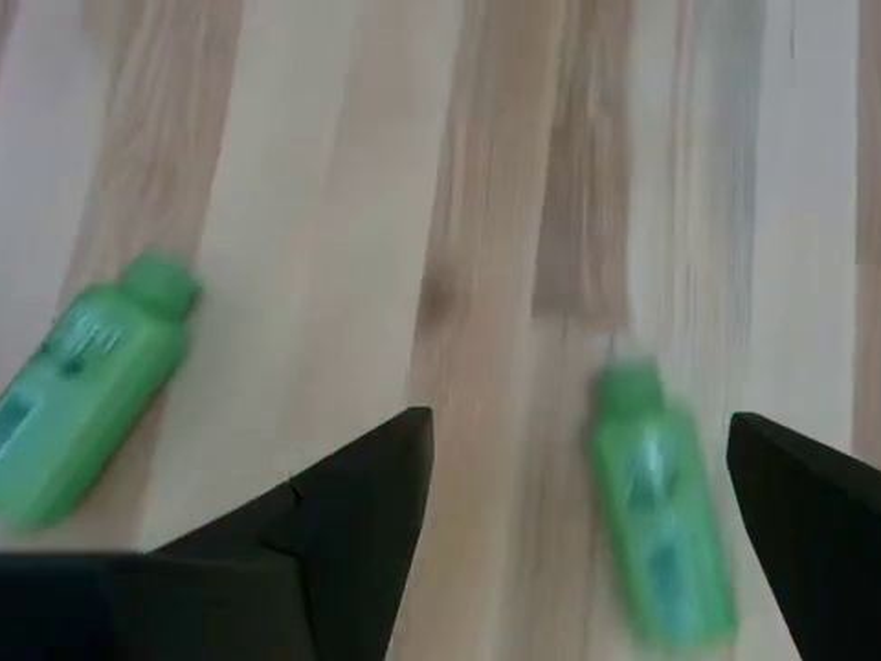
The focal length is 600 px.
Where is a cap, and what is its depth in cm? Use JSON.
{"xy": [160, 283], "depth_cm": 20.4}
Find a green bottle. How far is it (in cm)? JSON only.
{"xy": [24, 467], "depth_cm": 18.8}
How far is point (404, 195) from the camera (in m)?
0.24
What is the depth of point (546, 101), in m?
0.25
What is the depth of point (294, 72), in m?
0.24
